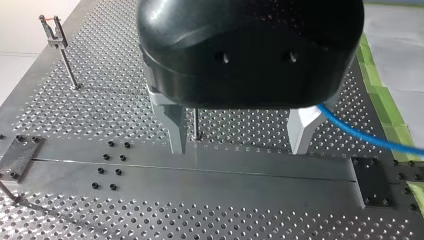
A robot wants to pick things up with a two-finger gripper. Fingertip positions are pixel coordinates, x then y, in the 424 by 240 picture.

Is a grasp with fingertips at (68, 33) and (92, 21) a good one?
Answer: No

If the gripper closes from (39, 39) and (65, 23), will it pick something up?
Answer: Yes

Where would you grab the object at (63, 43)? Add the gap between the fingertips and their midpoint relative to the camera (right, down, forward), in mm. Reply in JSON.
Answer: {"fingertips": [[41, 28], [66, 32]], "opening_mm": 53, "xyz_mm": [-305, -188, 576]}

